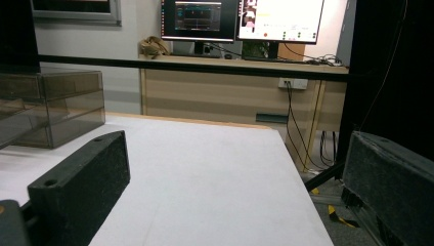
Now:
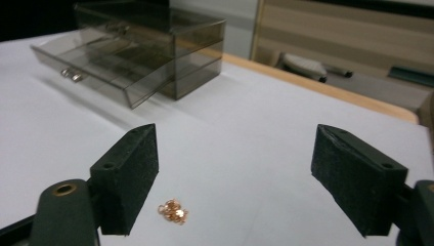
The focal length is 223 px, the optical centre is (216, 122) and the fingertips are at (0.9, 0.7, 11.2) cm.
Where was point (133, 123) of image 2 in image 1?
out of view
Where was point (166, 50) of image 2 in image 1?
[34, 92]
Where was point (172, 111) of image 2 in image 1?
[48, 158]
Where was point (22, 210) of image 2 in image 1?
out of view
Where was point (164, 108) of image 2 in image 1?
[36, 157]
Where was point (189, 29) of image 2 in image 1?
[61, 74]
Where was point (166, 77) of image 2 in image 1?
[36, 124]
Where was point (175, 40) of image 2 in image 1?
[45, 82]
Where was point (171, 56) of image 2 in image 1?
[41, 100]
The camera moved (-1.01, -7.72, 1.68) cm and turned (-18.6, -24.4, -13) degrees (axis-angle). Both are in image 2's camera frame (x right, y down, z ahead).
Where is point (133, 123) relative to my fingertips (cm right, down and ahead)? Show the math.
In image 1: out of view, so can't triangulate
Estimated depth ≈ 30.2 cm
Right of the camera = (x − centre x) × depth ÷ focal length = (133 − 216) × 30.2 ÷ 223 = -11.2 cm
Down from the camera = (y − centre y) × depth ÷ focal length = (123 − 122) × 30.2 ÷ 223 = 0.1 cm
From the fingertips = (right, down, depth) − fingertips = (-11.2, 0.1, 30.2) − (0.9, 0.7, 11.2) = (-12.1, -0.6, 19.0) cm
Between the fingers? no
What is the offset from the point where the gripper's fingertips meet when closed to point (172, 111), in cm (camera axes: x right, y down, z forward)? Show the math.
In image 1: (48, 158)
Lens distortion: small
Without the rotation = (48, 158) rotated by (18.6, 24.4, 13) degrees = (169, 62)
Shift in y = 62 − 111 = -49 px
Pixels from centre = 62 − 122 = -60 px
Depth = (focal length × move down − pixels from centre × move ahead) ÷ shift = (223 × (-7.72) − (-60) × 1.68) ÷ (-49) = (-1721.56 − (-100.8)) ÷ (-49) = -1620.76 ÷ (-49) = 33.1 cm
Right of the camera = (x − centre x) × depth ÷ focal length = (172 − 216) × 33.1 ÷ 223 = -6.5 cm
Down from the camera = (y − centre y) × depth ÷ focal length = (111 − 122) × 33.1 ÷ 223 = -1.6 cm
From the fingertips = (right, down, depth) − fingertips = (-6.5, -1.6, 33.1) − (0.9, 0.7, 11.2) = (-7.4, -2.3, 21.9) cm
Between the fingers? no
